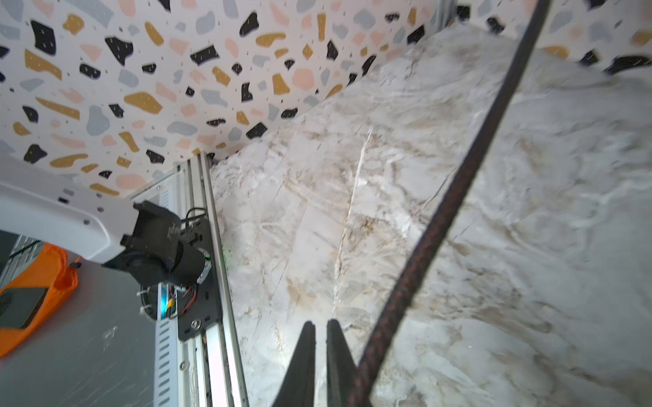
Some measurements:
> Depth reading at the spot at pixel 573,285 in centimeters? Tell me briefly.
25.4 centimetres or so.
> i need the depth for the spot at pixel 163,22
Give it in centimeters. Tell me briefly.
41.6 centimetres or so.
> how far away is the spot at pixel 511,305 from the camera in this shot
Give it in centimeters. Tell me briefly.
Roughly 26.1 centimetres from the viewpoint.
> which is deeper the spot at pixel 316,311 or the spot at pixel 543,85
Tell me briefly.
Farther: the spot at pixel 543,85
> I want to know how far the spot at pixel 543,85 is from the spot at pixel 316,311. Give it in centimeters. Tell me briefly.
Approximately 52.3 centimetres.
